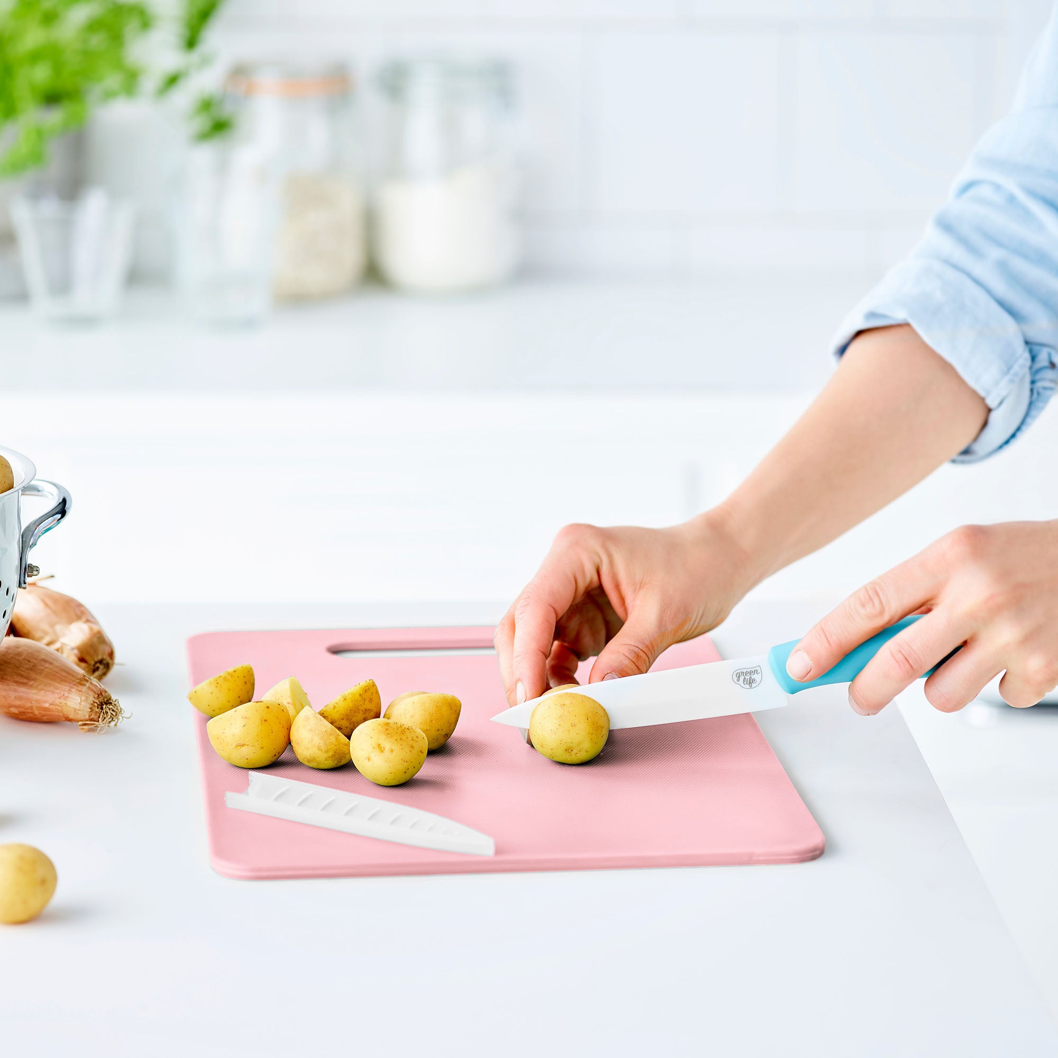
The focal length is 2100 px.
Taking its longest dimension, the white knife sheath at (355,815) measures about 131 mm.
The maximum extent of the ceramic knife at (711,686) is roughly 240 mm.
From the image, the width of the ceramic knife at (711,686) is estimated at 27 mm.
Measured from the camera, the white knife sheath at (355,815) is 1001 mm away.
